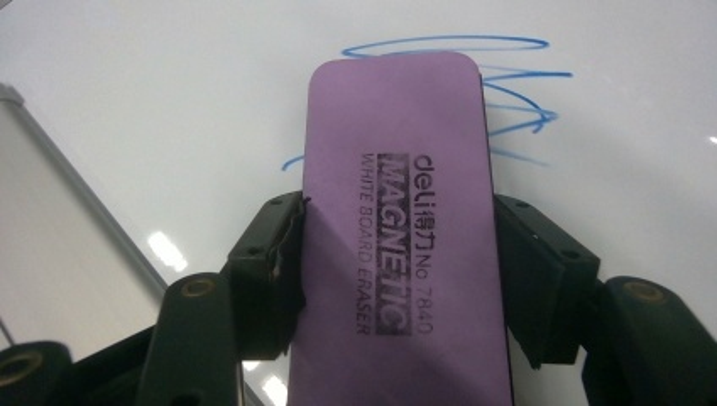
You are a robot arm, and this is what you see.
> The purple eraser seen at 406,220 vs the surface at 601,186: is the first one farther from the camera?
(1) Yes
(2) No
(2)
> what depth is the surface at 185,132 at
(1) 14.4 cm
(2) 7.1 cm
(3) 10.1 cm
(1)
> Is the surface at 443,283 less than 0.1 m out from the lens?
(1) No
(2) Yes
(2)
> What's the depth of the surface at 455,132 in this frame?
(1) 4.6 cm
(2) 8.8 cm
(2)
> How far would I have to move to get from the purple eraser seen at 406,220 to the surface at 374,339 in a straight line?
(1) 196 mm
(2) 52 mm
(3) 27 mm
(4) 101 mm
(3)
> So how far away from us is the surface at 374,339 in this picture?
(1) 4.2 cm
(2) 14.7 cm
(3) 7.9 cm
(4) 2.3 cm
(3)
